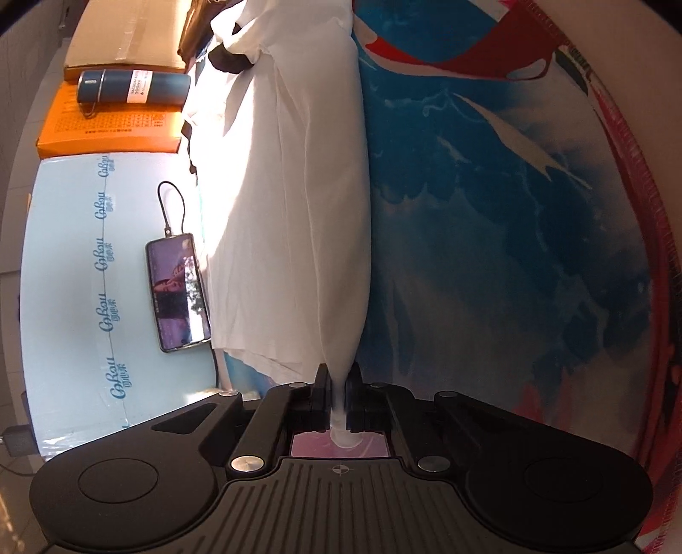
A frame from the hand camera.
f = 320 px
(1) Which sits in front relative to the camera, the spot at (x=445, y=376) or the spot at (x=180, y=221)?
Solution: spot at (x=445, y=376)
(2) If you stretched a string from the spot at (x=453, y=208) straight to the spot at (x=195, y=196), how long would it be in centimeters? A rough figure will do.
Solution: 41
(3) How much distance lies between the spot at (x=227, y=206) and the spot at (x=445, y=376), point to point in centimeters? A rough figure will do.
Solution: 26
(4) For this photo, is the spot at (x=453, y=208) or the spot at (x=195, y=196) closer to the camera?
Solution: spot at (x=453, y=208)
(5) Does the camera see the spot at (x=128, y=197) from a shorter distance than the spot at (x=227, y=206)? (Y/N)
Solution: N.
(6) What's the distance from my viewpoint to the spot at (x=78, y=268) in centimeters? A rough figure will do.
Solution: 33
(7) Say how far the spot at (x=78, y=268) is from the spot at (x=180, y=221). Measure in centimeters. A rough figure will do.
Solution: 18
